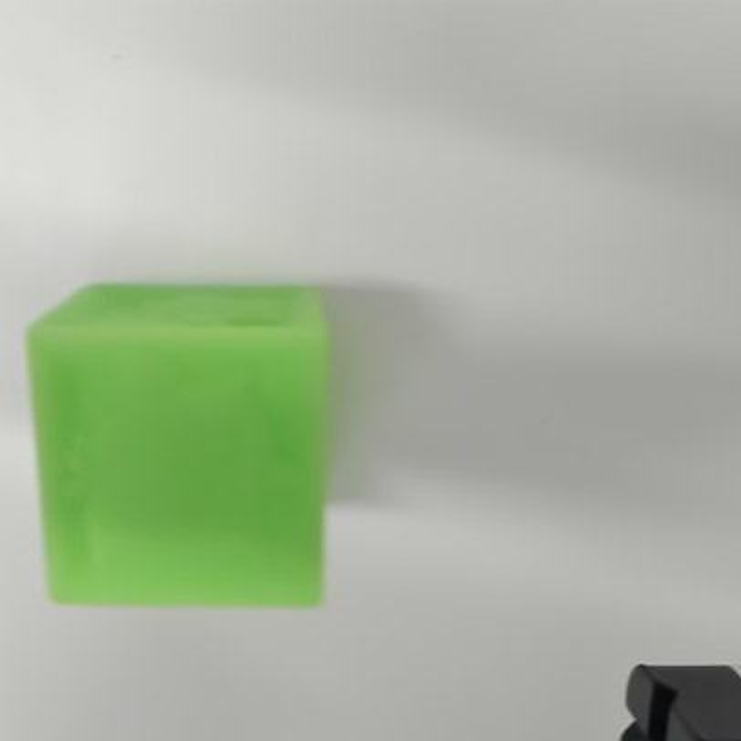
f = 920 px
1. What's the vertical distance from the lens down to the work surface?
21.3 centimetres
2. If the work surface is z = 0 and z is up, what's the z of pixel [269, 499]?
5.2 centimetres
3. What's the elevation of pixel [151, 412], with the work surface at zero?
5.1 centimetres
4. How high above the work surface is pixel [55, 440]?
5.2 centimetres
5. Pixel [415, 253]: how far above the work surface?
0.0 centimetres
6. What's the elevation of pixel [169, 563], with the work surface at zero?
5.2 centimetres
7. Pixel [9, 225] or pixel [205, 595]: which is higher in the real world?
Pixel [205, 595]
